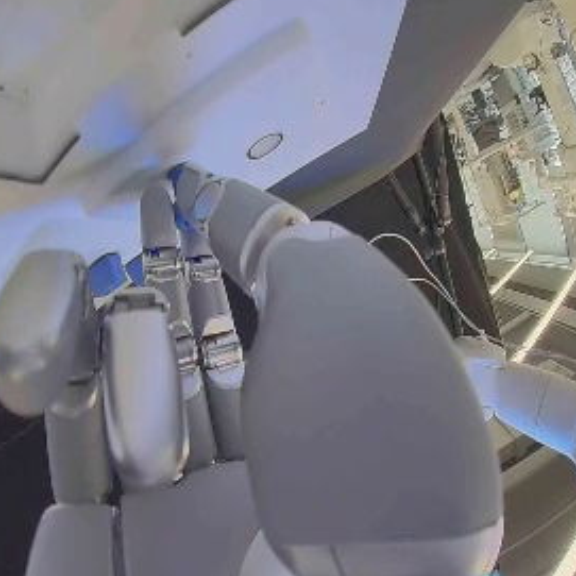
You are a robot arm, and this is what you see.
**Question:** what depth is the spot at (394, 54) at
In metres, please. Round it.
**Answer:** 0.13 metres

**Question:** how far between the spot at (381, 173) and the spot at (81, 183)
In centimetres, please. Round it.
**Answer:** 54 centimetres

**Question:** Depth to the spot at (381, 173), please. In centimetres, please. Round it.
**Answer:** 53 centimetres

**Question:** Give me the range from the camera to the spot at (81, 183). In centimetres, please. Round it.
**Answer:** 9 centimetres

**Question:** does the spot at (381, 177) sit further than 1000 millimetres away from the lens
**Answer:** no

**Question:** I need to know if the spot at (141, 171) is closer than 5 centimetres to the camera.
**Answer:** no

